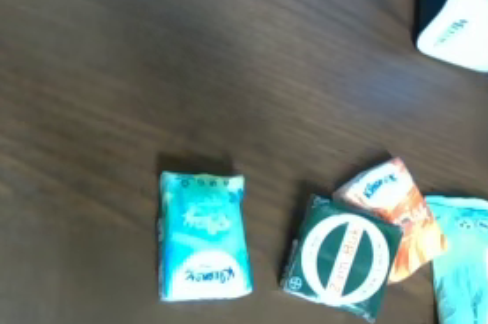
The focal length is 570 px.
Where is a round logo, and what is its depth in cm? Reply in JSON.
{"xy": [330, 289], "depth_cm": 35.7}
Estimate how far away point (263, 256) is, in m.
0.378
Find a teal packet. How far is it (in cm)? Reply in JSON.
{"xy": [205, 257], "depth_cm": 33.0}
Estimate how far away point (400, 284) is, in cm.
41.1
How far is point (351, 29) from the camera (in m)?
0.445
